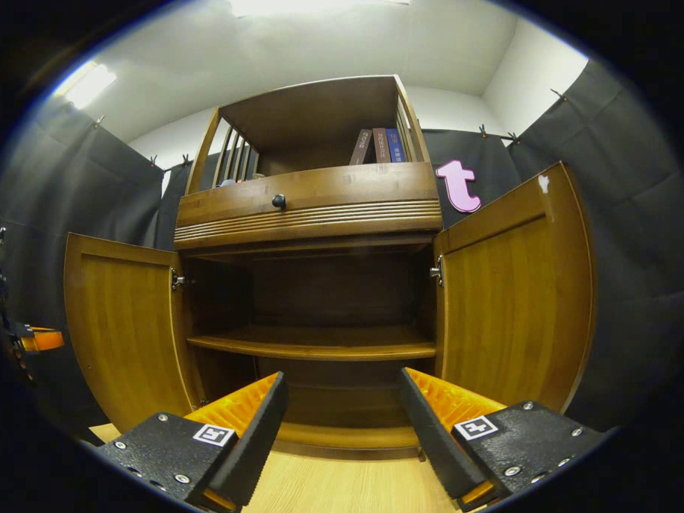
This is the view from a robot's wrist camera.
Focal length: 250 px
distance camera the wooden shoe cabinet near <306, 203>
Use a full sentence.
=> Looking through the camera, the wooden shoe cabinet near <306, 203> is about 16.4 in away.
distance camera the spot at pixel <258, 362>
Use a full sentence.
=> Looking through the camera, the spot at pixel <258, 362> is about 31.8 in away.
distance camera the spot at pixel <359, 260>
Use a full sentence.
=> Looking through the camera, the spot at pixel <359, 260> is about 32.4 in away.
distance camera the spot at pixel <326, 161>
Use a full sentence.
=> Looking through the camera, the spot at pixel <326, 161> is about 36.4 in away.
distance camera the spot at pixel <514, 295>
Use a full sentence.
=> Looking through the camera, the spot at pixel <514, 295> is about 7.2 in away.
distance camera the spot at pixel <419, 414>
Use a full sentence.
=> Looking through the camera, the spot at pixel <419, 414> is about 3.7 in away.
